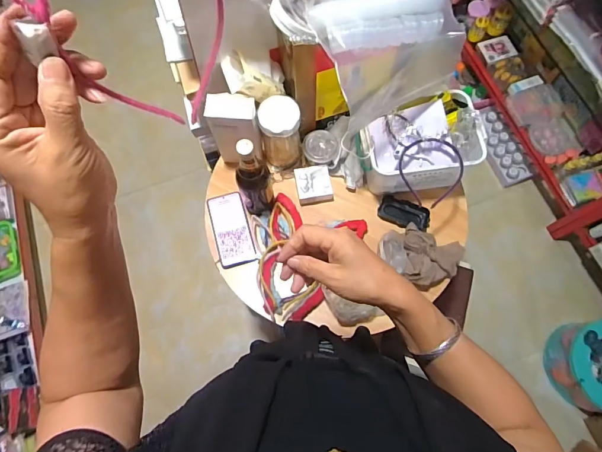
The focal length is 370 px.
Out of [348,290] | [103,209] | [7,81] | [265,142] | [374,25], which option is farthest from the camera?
[265,142]

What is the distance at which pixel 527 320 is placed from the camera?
4.577 feet

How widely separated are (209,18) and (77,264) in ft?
1.78

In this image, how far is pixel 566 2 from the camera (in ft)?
3.90

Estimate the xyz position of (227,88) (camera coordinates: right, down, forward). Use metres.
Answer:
(-0.144, -0.269, 0.734)

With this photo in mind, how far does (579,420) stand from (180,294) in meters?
1.51

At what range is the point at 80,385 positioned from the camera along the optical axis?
32.7cm

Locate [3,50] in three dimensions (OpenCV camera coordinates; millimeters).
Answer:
(-172, -101, 216)

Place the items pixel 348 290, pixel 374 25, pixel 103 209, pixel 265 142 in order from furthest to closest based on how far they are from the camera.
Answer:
pixel 265 142
pixel 374 25
pixel 348 290
pixel 103 209

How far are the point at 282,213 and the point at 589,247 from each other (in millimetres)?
1196

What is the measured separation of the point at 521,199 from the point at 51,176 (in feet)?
5.47

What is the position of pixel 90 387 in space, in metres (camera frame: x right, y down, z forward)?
(-0.187, 0.144, 0.333)

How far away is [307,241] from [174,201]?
1.19 metres

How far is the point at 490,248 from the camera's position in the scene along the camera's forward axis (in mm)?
1493

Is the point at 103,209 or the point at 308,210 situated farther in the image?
the point at 308,210

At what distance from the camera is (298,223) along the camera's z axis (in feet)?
2.66

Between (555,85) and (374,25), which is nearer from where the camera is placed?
(374,25)

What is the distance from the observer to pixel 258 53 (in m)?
0.75

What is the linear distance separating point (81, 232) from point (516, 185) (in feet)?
5.40

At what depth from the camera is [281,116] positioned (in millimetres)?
735

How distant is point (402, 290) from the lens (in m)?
0.37

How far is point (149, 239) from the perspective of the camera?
4.784 ft

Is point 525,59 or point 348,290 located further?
point 525,59
